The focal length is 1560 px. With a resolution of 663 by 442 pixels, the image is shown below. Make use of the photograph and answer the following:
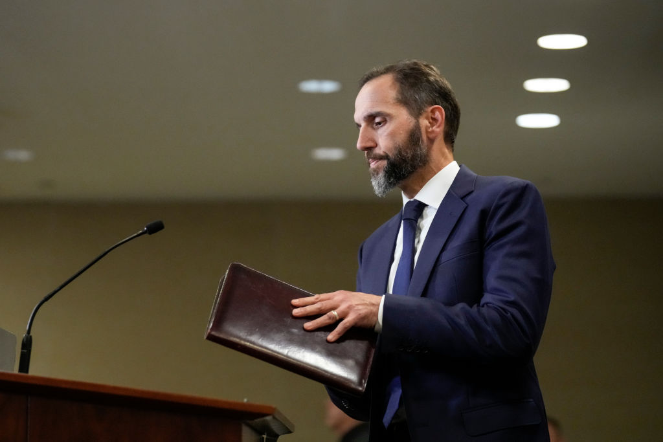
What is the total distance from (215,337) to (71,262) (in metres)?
11.3

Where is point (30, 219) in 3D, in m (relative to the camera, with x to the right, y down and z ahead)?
(-2.69, -0.01, 13.91)

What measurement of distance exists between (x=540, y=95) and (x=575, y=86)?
36 centimetres

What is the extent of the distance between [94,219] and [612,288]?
4649 millimetres

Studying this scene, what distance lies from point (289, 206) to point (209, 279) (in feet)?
3.13

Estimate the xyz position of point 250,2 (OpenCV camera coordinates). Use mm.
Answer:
(-470, -1273, 9078)

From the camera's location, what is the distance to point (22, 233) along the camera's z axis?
1380cm

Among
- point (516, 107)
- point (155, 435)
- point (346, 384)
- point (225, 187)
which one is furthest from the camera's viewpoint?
point (225, 187)

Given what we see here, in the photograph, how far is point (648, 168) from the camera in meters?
12.6

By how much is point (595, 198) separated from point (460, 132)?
6.56 feet

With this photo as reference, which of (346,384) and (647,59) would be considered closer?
(346,384)

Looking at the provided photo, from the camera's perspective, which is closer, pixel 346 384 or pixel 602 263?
pixel 346 384

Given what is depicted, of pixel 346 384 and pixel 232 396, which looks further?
pixel 232 396

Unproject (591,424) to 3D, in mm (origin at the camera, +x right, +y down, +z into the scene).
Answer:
(2109, 1655, 12625)

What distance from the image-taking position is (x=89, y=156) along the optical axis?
12641 mm

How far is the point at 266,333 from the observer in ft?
9.27

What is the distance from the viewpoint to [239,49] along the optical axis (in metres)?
9.97

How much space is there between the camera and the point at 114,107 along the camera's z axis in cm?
1148

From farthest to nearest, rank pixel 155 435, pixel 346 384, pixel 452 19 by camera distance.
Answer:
pixel 452 19, pixel 346 384, pixel 155 435

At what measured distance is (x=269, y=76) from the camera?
35.3 ft

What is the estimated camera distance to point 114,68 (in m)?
10.5

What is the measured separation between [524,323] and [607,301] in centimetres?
1019

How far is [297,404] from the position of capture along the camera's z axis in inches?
521
